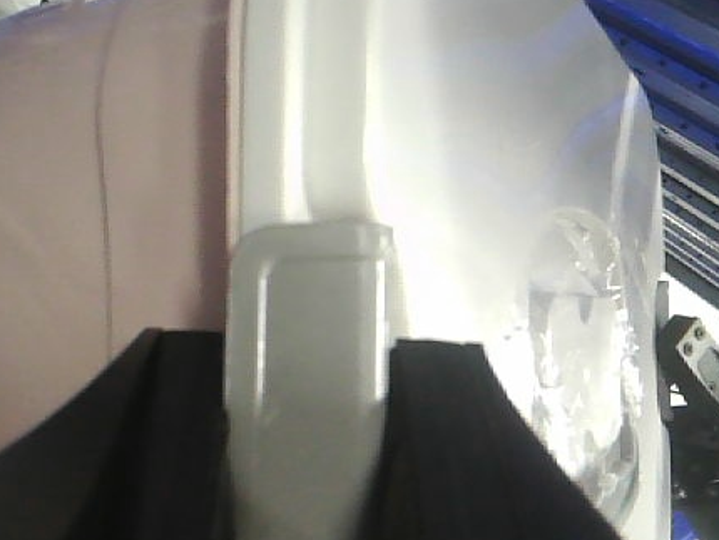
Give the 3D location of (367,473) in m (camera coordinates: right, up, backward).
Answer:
(0.001, -0.023, -0.096)

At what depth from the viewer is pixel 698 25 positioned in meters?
0.513

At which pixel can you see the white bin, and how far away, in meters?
[30, 191], 0.142 meters

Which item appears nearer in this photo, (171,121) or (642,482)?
(171,121)

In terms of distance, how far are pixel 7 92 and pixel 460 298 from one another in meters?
0.093

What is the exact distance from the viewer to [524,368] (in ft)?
0.586

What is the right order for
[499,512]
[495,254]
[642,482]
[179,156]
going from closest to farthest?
[499,512], [179,156], [495,254], [642,482]

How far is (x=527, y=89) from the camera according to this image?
18.9 cm

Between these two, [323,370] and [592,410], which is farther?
[592,410]

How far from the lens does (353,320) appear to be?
0.322 ft

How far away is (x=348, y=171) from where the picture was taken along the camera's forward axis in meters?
0.116

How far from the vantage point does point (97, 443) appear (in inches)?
3.18

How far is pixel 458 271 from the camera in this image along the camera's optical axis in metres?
0.158

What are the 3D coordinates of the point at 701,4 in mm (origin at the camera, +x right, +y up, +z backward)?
(200, 157, -496)

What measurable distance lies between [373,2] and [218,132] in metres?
0.030

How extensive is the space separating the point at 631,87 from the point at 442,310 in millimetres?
161

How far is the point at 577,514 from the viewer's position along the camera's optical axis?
79 mm

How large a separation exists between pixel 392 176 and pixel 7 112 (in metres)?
0.073
